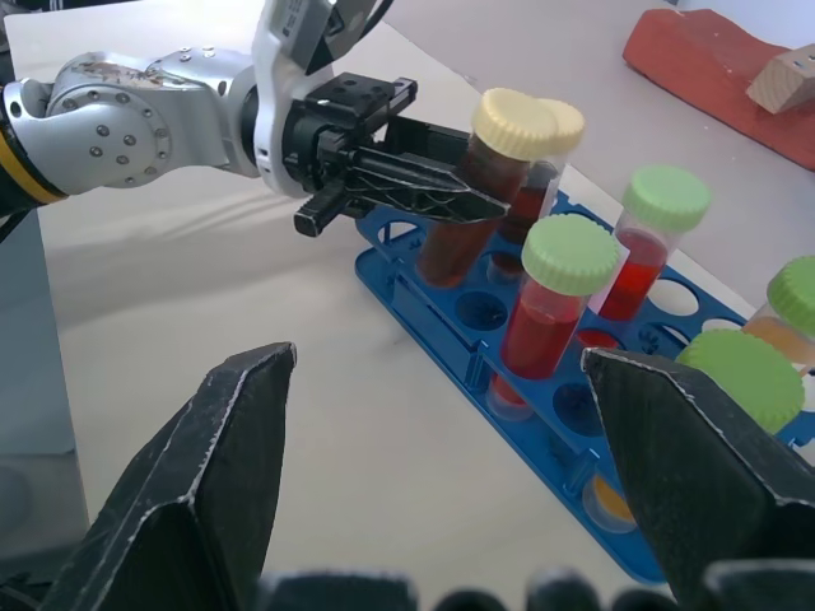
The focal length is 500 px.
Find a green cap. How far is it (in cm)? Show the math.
Position in the image: (569, 255)
Opposite edges: (528, 233), (610, 274)
Apparent size = √((610 − 528)² + (274 − 233)²) = 92 px
Real size ≈ 3.3 cm
Depth = focal length × real size / apparent size = 500 × 3.3 / 92 = 17.9 cm
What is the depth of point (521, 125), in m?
0.210
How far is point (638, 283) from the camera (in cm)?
23.5
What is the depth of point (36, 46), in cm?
49.2
